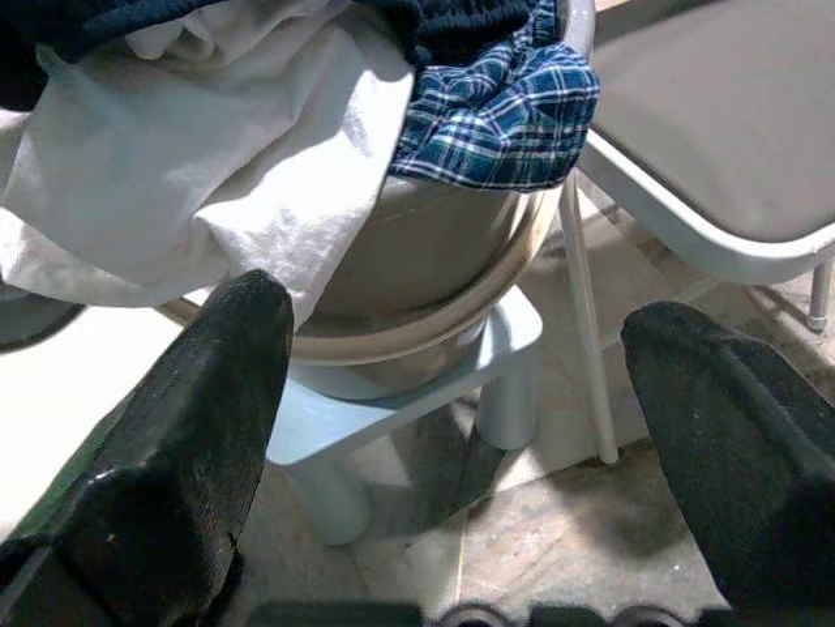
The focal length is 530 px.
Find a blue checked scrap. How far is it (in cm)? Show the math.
Pixel: (500, 123)
Edges: (421, 71), (590, 121)
Span in pixels = √((590 - 421)² + (121 - 71)²) = 176 px
Actual span ≈ 7.9 cm
Distance from the camera = focal length × actual span / span in pixels = 530 × 7.9 / 176 = 23.8 cm
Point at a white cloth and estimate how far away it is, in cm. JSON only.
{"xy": [218, 156], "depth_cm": 18.9}
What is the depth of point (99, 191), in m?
0.185
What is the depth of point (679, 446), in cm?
8.4
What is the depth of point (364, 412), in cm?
49.1
